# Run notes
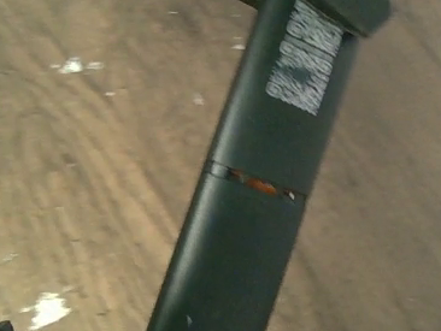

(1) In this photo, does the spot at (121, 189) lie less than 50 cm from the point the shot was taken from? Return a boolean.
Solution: true
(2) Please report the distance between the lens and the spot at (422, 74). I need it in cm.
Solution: ~38.6 cm
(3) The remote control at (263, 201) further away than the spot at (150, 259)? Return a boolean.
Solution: false
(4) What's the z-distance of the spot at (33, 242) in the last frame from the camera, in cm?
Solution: ~27.0 cm
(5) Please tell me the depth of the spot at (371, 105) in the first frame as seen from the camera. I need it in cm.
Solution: ~36.0 cm
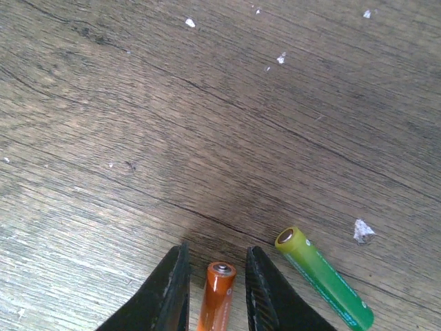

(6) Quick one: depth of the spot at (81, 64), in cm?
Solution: ~9.1 cm
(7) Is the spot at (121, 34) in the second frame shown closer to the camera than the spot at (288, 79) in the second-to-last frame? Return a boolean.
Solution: true
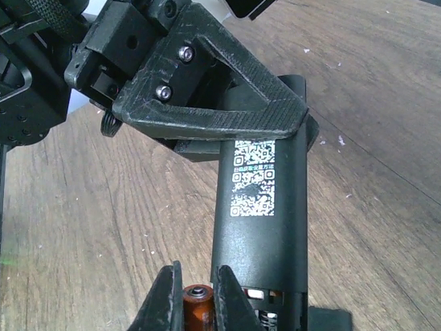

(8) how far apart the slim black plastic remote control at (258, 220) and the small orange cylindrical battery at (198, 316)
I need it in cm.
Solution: ~4.6 cm
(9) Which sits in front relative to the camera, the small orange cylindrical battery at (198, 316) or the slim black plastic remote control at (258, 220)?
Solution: the small orange cylindrical battery
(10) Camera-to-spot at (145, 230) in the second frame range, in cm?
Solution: ~9.7 cm
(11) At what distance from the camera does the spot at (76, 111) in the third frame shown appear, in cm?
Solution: ~59.5 cm
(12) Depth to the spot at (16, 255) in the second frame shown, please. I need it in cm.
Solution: ~9.8 cm
